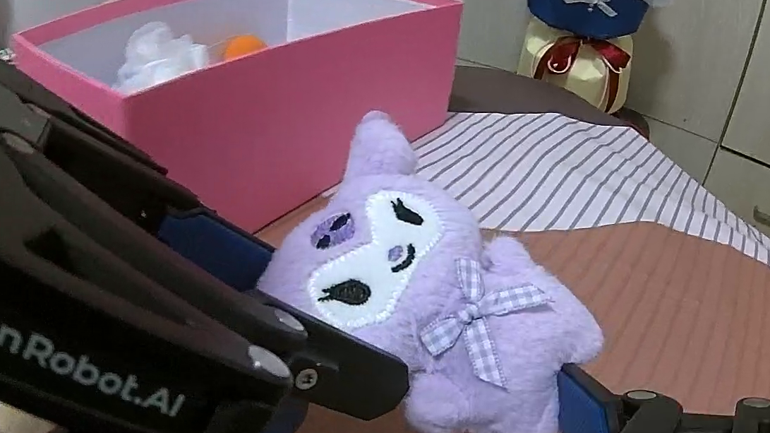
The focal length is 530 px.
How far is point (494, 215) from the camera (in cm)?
34.8
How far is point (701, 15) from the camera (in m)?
0.808
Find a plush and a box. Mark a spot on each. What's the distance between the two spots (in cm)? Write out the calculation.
Plush: at (395, 264), depth ≈ 13.6 cm
Box: at (258, 130), depth ≈ 26.6 cm
Offset in the image plane ≈ 10.5 cm
Depth offset = 26.6 - 13.6 = 13.0 cm
Straight-line distance = √(offset in the image plane² + depth offset²) = √(10.5² + 13.0²) = 16.7 cm
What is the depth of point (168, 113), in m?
0.211
